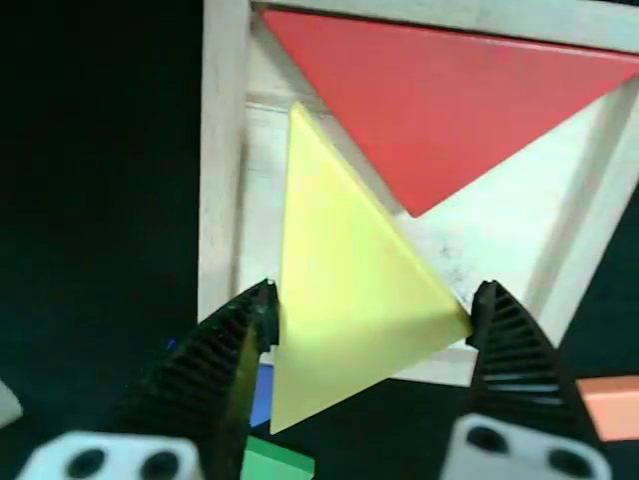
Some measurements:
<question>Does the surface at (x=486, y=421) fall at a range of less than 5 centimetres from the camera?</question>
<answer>no</answer>
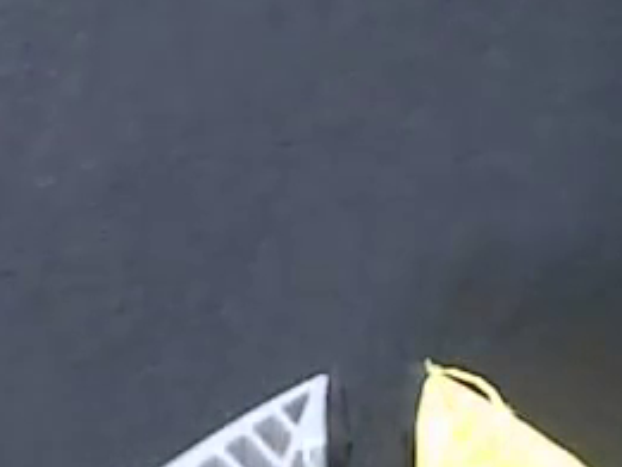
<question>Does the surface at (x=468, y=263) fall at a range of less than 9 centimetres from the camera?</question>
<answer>no</answer>
